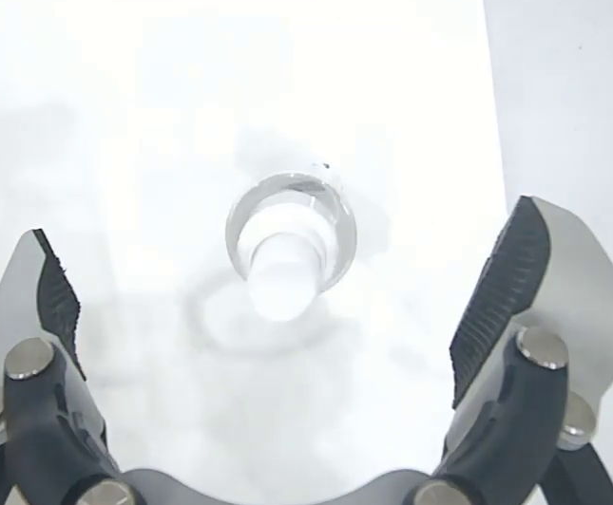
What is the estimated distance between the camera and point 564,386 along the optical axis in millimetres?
76

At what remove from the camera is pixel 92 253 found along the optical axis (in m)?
0.24

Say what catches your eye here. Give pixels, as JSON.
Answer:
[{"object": "small clear round container", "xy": [290, 252]}]

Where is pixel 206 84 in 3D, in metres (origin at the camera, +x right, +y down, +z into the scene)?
(-0.048, -0.078, 0.210)

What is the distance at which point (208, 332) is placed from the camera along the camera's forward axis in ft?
0.81

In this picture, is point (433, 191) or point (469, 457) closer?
point (469, 457)

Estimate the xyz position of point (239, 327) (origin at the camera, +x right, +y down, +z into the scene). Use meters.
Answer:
(-0.035, 0.039, 0.245)

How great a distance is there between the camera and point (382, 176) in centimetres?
22.0

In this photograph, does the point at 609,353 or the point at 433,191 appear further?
the point at 433,191

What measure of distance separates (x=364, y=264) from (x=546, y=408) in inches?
6.25

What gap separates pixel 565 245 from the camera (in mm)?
91

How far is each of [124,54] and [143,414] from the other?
18.8 cm

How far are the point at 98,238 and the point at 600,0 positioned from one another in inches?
31.48

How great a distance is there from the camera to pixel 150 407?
26.2 centimetres

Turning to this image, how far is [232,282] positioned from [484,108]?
0.15m

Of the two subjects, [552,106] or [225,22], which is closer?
[225,22]

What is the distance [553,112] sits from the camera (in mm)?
708

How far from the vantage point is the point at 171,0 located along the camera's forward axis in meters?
0.20
